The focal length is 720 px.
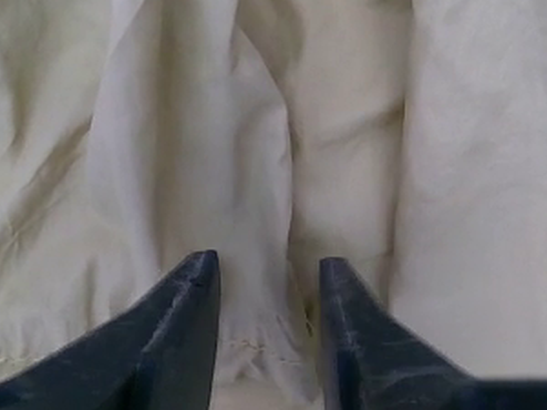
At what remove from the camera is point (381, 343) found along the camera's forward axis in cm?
9.6

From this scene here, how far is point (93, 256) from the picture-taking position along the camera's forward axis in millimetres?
173

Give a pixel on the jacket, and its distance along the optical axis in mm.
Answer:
(544, 75), 132 mm

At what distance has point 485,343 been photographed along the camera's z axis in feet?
0.54

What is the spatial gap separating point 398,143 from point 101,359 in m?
0.08

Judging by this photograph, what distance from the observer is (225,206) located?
0.492 ft

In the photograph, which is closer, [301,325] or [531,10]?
[531,10]

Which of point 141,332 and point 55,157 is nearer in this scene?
point 141,332

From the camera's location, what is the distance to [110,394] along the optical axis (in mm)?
78

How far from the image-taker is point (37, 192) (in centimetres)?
17.0

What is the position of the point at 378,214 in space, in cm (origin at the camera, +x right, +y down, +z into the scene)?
(2.3, 0.2, 16.0)

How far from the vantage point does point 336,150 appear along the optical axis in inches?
6.09

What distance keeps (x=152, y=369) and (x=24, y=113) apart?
9.3 cm

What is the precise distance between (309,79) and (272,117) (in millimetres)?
14

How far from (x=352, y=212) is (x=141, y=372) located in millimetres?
83

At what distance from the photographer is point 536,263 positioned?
0.15 m

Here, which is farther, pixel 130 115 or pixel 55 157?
pixel 55 157

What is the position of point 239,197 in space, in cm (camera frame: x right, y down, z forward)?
(-0.7, -0.2, 15.0)
